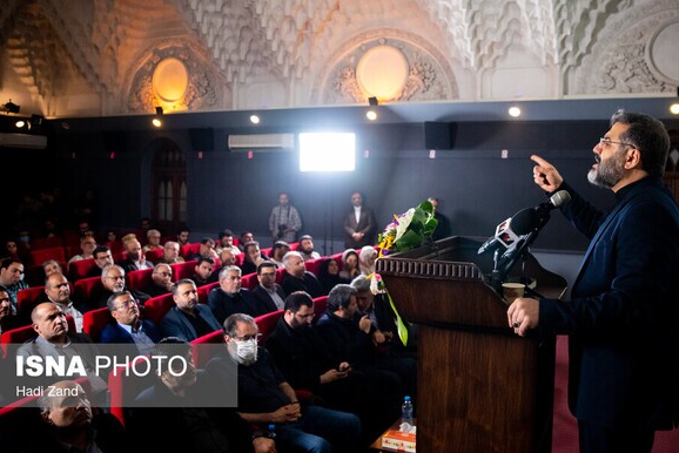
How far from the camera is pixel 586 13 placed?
922 centimetres

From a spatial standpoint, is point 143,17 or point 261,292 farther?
point 143,17

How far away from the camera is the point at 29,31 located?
14234 millimetres

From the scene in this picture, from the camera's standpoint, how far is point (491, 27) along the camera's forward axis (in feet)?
32.4

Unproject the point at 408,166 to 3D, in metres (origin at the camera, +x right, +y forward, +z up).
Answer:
(1.23, 11.19, 1.08)

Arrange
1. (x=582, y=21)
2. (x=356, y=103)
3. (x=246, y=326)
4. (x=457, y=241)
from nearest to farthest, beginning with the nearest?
1. (x=457, y=241)
2. (x=246, y=326)
3. (x=582, y=21)
4. (x=356, y=103)

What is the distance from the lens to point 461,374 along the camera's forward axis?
6.07 ft

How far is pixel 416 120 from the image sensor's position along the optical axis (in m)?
10.9

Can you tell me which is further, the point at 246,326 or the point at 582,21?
the point at 582,21

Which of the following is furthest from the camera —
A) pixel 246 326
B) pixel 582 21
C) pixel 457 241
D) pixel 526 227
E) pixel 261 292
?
pixel 582 21

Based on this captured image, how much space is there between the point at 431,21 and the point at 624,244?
9672mm

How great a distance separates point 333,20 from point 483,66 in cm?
300

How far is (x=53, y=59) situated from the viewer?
1474cm

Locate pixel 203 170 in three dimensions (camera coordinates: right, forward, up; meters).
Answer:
(-2.81, 13.06, 1.16)

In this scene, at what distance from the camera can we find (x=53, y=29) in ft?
46.6

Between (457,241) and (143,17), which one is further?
(143,17)

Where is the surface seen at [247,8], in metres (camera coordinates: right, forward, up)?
(-1.64, 11.23, 3.88)

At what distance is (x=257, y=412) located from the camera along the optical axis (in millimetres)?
3874

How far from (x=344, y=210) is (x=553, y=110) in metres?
4.10

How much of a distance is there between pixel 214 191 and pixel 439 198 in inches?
189

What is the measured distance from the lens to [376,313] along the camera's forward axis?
583 cm

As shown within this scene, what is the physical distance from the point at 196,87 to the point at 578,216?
38.8ft

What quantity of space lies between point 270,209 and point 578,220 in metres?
10.4
